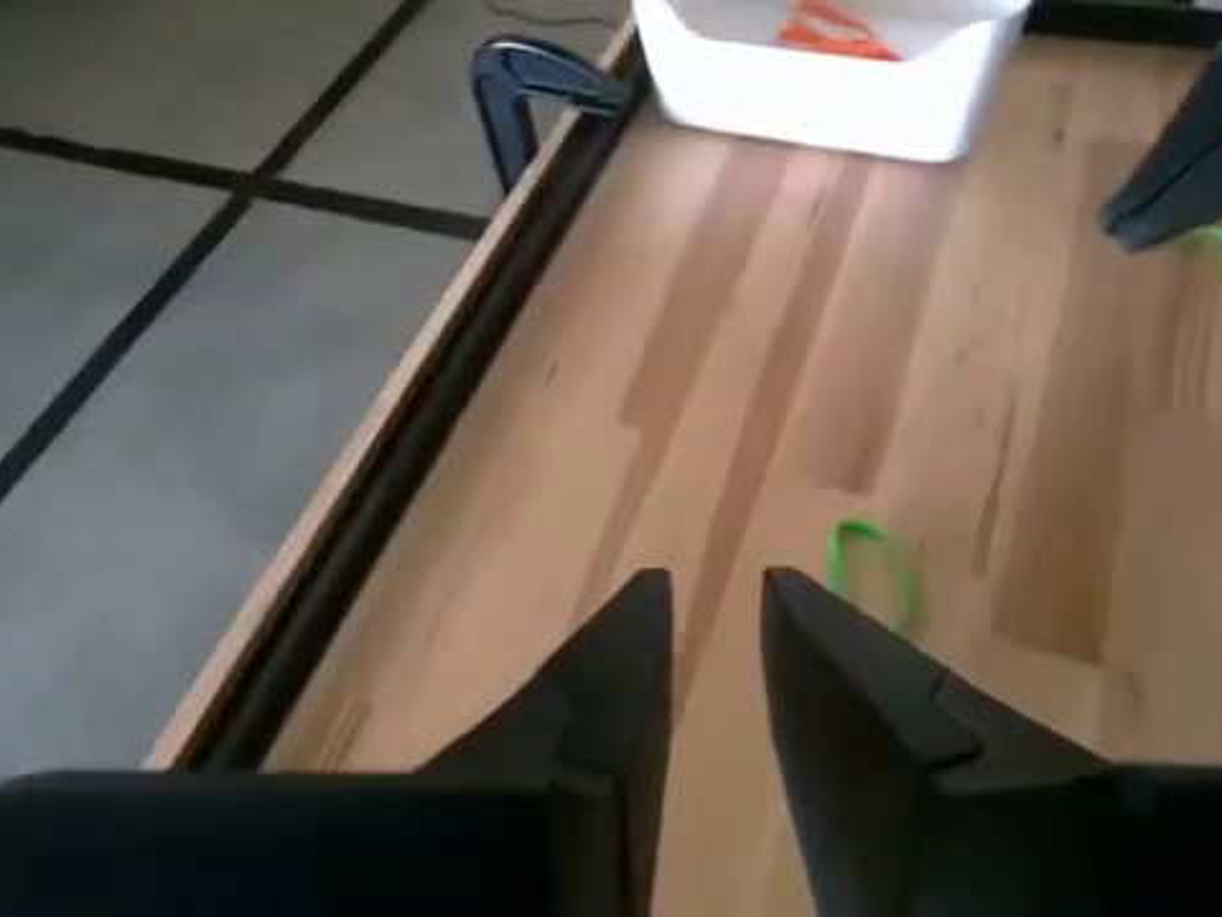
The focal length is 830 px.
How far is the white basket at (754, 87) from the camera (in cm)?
41.9
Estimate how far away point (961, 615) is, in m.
0.300
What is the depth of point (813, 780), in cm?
8.2
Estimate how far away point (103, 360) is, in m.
1.638
